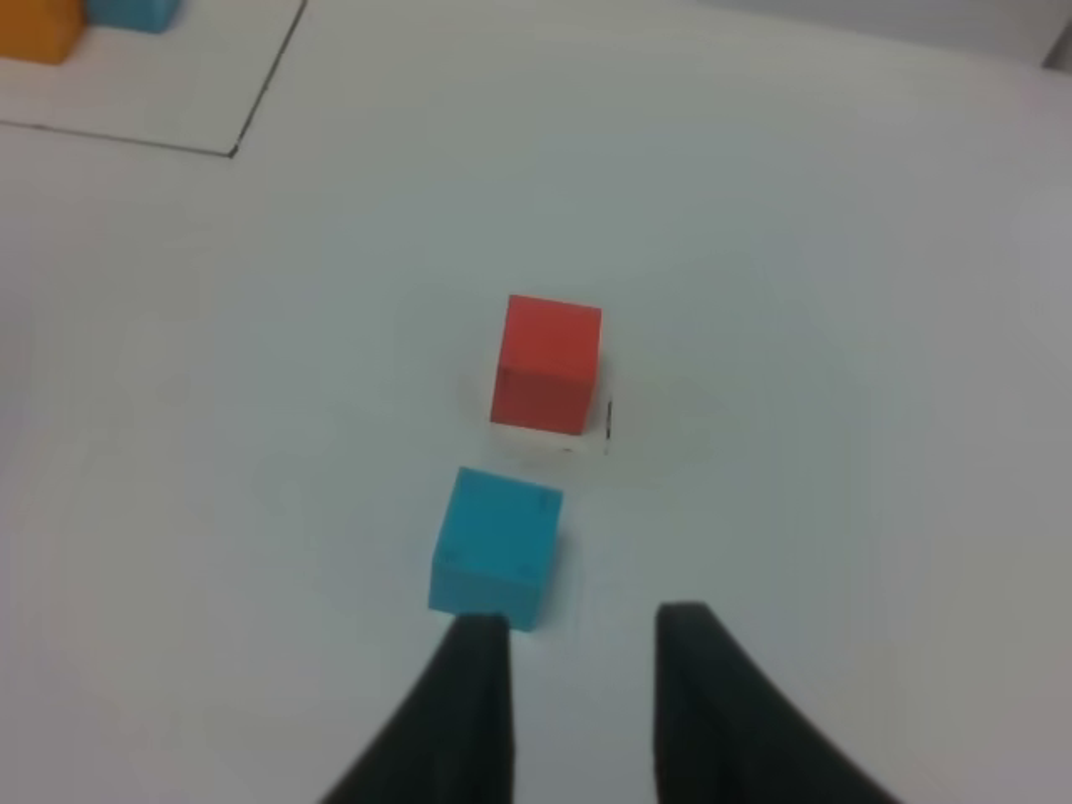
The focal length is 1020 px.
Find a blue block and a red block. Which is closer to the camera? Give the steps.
Blue block: at (493, 561), depth ≈ 35.5 cm
Red block: at (548, 359), depth ≈ 40.8 cm
Depths: 35.5 < 40.8
Closer: blue block
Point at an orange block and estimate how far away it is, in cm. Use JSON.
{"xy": [39, 29], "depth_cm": 52.2}
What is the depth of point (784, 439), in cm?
44.9
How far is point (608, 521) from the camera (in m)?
0.409
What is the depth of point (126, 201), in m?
0.483
